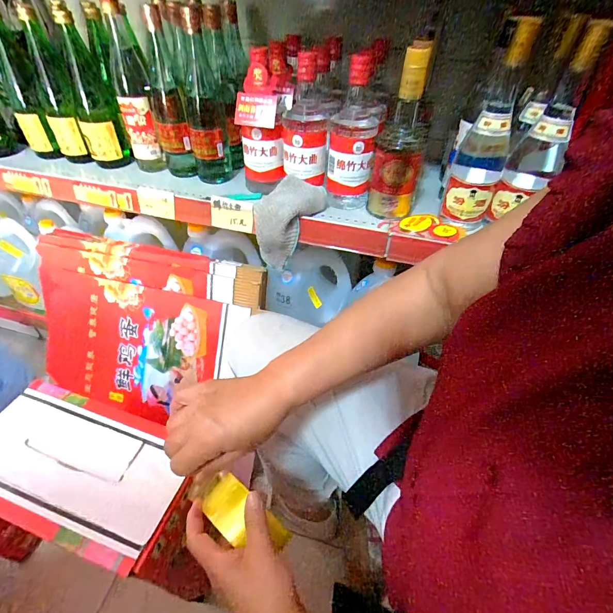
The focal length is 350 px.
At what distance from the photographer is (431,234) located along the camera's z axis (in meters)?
0.553

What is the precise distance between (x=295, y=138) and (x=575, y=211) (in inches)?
17.04

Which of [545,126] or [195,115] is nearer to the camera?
[545,126]

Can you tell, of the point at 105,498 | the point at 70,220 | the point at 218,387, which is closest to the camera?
the point at 218,387

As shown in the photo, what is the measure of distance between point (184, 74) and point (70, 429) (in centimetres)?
62.7

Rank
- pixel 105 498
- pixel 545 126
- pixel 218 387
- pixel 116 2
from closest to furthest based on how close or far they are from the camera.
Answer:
pixel 218 387
pixel 105 498
pixel 545 126
pixel 116 2

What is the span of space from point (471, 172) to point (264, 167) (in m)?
0.362

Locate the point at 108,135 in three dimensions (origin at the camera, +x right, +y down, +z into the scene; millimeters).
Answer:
(-397, -342, 694)

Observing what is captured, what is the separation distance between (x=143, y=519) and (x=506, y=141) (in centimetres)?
73.5

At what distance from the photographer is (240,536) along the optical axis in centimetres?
34.8

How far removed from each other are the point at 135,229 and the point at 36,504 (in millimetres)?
561

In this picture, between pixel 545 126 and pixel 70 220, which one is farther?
pixel 70 220

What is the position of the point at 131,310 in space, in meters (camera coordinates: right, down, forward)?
(-0.365, 0.008, 0.722)

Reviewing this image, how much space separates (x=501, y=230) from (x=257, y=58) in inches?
19.00

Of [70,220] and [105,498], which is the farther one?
[70,220]

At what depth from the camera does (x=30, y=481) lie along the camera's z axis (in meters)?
0.409

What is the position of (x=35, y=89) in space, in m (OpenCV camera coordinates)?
(-0.528, -0.424, 0.676)

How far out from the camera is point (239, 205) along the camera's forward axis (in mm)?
594

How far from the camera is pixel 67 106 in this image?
0.678m

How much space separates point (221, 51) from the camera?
2.083 feet

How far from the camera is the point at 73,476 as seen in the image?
416 mm

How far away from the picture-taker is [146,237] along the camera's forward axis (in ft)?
2.589

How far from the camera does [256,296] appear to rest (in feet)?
2.248
